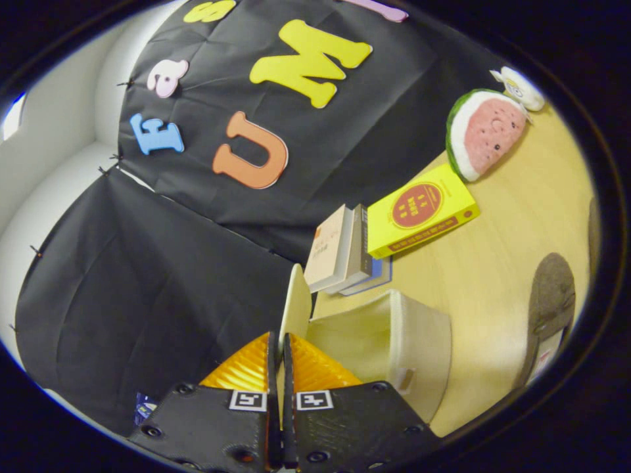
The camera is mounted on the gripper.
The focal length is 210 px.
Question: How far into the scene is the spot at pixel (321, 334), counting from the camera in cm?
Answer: 34.1 centimetres

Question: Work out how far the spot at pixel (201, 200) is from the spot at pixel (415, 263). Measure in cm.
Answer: 105.5 centimetres

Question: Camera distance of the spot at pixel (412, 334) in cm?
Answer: 19.3 centimetres

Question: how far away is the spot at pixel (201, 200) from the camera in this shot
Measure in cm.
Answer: 101.1 centimetres

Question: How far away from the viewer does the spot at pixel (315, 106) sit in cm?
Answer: 60.4 centimetres

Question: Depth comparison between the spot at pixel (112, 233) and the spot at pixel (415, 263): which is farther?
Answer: the spot at pixel (112, 233)

